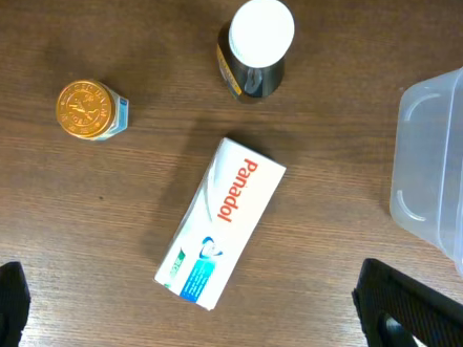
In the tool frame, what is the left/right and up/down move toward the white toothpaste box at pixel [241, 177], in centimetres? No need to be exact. 3 right, then 5 down
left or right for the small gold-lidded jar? left
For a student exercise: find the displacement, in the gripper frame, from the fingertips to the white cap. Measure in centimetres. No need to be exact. 3 right, then 6 up, then 10 forward
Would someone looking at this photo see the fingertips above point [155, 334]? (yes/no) yes
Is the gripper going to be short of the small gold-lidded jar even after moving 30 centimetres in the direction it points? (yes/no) no
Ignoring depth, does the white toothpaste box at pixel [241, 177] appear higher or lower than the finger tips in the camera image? higher
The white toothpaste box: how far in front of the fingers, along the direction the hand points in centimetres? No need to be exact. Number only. 14
